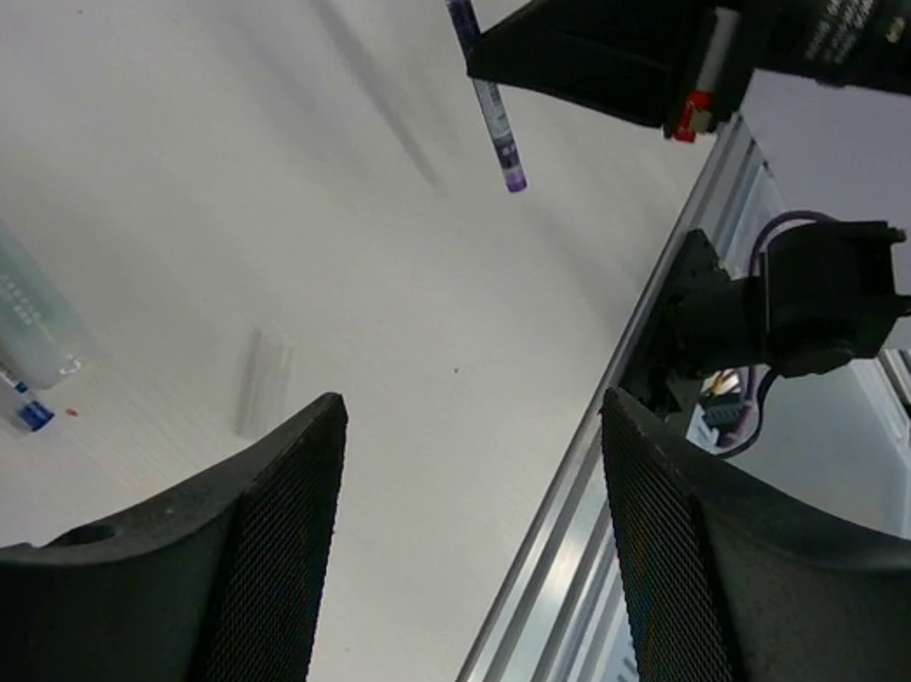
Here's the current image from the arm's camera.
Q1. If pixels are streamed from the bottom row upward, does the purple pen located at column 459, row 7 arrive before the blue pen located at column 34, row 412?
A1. no

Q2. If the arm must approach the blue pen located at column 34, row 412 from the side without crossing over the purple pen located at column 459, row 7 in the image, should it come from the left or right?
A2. left

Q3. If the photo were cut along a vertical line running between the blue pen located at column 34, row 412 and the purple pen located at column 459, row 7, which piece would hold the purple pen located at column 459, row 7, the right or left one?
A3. right

